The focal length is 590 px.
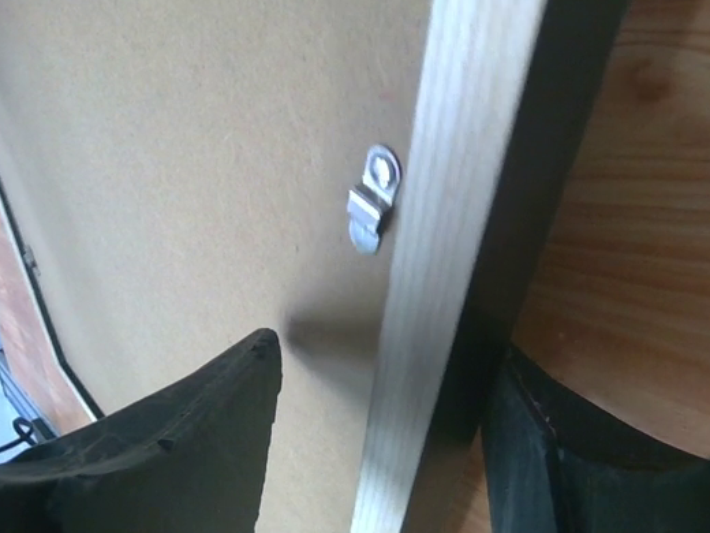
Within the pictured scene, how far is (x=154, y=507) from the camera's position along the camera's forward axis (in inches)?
3.01

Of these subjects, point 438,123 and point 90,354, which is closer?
point 438,123

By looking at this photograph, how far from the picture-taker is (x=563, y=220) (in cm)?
13.1

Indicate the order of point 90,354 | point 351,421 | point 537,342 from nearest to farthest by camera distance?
1. point 537,342
2. point 351,421
3. point 90,354

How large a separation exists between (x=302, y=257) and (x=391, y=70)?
0.200ft

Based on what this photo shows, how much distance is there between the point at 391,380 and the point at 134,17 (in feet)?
0.46

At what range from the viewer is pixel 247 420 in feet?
0.39

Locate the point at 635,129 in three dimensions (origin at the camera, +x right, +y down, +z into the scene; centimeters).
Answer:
(5.6, -2.7, 11.3)

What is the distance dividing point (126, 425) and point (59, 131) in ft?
0.72

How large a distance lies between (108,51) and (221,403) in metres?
0.16

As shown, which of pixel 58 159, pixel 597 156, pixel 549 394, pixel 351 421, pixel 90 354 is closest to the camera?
pixel 549 394

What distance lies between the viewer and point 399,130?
0.405 ft

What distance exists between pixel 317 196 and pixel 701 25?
0.296ft

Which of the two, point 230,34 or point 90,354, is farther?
point 90,354

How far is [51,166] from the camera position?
11.37 inches

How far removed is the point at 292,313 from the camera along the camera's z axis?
175 millimetres

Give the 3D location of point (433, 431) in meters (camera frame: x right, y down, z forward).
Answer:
(0.018, 0.038, 0.134)

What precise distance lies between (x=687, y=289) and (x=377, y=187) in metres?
0.07

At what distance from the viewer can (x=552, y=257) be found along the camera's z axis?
0.445 feet

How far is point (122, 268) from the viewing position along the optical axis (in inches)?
10.40

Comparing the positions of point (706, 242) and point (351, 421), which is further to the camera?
point (351, 421)

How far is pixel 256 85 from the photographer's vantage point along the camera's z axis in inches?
6.04

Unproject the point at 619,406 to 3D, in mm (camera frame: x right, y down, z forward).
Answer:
(62, 33, 133)
